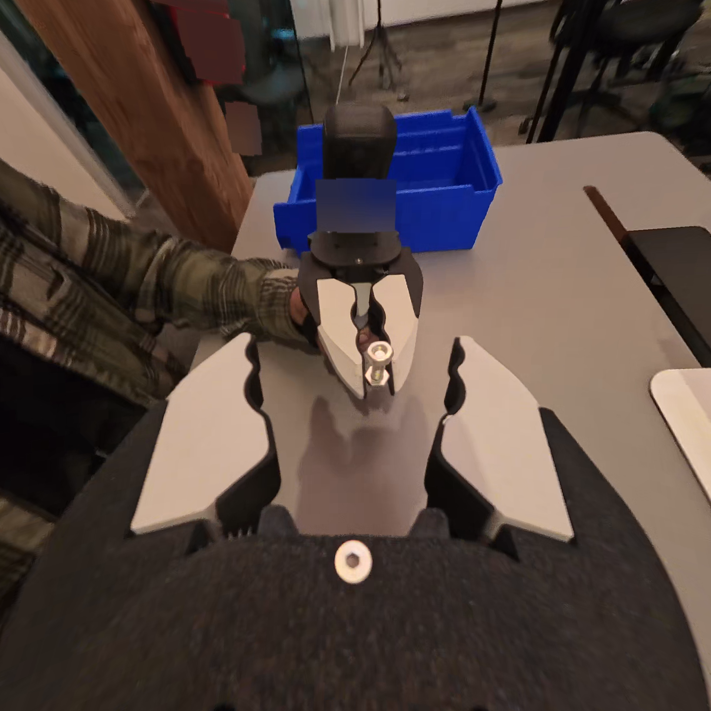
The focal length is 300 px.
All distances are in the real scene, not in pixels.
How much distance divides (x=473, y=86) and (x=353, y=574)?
356.1 centimetres

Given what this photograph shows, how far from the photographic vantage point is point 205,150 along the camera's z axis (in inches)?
24.89

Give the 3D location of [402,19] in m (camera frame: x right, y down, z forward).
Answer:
(0.565, -4.025, 3.569)

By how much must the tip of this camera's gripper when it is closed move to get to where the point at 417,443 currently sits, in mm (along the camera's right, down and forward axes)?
(63, 99, 161)

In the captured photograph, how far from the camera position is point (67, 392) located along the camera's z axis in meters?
0.28

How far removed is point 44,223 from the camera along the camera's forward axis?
29.7 cm

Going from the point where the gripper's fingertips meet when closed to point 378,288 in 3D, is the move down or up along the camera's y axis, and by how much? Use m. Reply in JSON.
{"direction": "up", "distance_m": 0.040}

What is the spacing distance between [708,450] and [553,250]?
283mm

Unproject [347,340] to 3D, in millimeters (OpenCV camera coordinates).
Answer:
(-5, -10, 195)

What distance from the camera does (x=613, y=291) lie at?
37.4cm

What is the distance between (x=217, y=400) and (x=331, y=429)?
9.68 inches

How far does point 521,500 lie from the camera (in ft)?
0.21

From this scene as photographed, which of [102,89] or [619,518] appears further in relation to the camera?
[102,89]

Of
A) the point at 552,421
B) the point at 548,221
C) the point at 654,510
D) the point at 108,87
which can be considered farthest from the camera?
the point at 108,87

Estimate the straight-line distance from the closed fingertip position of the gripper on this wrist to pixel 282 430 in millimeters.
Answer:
221

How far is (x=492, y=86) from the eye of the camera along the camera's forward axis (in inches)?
98.12

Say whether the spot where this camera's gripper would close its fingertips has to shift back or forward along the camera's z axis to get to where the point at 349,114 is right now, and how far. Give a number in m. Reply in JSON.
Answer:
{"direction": "forward", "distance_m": 0.030}

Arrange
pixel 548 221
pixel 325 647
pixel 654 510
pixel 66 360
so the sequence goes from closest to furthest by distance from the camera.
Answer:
pixel 325 647 → pixel 654 510 → pixel 66 360 → pixel 548 221

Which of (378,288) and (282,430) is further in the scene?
(282,430)

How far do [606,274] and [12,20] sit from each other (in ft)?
12.43

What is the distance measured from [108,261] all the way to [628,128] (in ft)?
9.32

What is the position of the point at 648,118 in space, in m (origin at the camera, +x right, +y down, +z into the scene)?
(1.859, -1.504, 1.894)

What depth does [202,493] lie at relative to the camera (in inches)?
2.46

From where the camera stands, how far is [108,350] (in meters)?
0.32

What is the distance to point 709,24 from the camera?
2657 mm

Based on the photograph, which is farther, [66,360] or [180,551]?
[66,360]

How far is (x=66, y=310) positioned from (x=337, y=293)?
266mm
